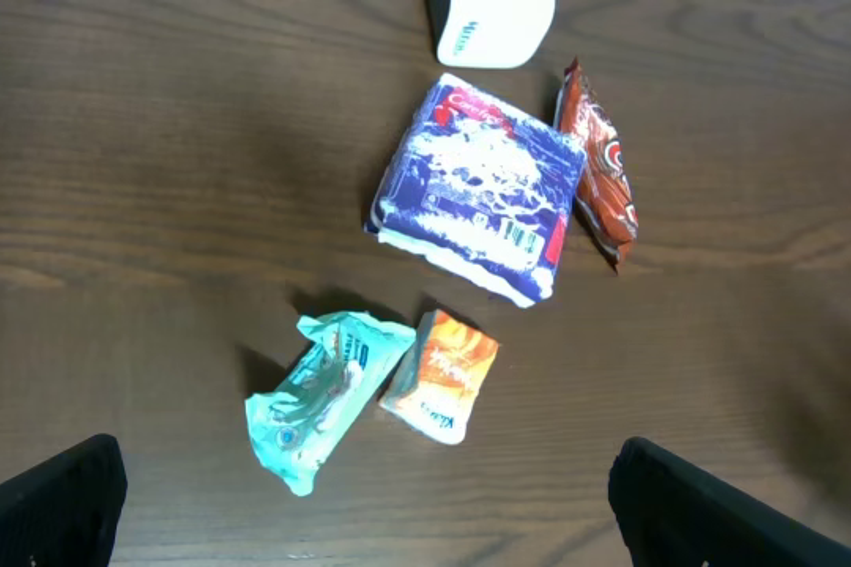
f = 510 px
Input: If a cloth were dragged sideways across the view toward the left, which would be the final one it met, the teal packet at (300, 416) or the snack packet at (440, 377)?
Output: the teal packet
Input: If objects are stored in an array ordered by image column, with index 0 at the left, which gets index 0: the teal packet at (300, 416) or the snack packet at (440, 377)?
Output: the teal packet
